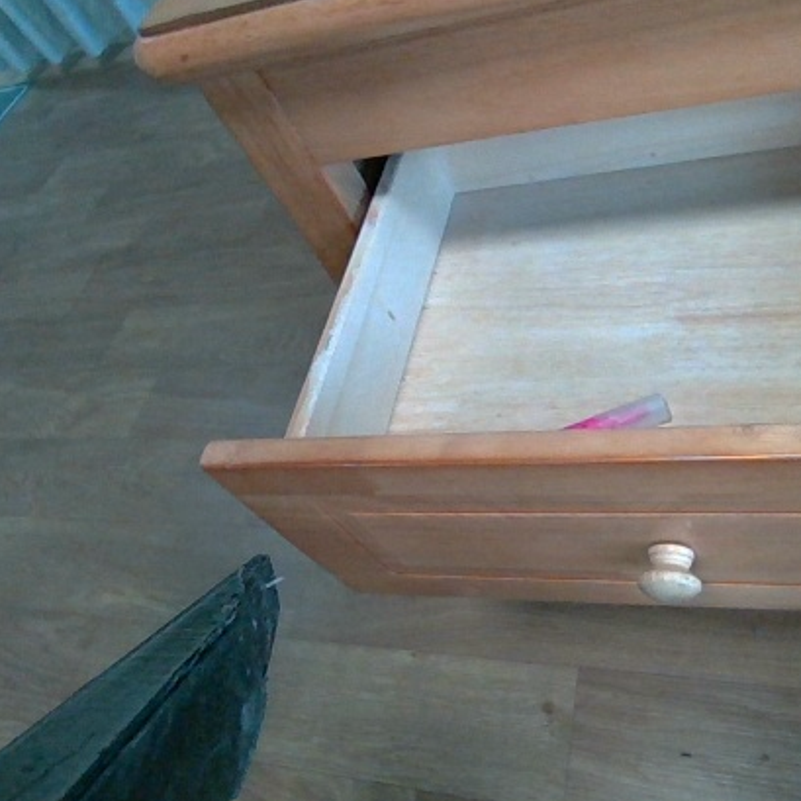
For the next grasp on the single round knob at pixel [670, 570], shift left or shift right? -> Right
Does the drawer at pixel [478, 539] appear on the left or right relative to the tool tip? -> Left
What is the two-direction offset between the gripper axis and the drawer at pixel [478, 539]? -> 2.6 cm left; 15.4 cm down
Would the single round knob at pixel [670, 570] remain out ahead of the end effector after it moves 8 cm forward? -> Yes
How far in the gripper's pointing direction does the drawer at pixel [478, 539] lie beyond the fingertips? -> Approximately 19.0 cm
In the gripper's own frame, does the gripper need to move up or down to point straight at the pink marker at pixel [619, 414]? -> Down
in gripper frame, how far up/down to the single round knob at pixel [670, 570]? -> 14.1 cm down
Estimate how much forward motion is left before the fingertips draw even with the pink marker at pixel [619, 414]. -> Approximately 25.9 cm
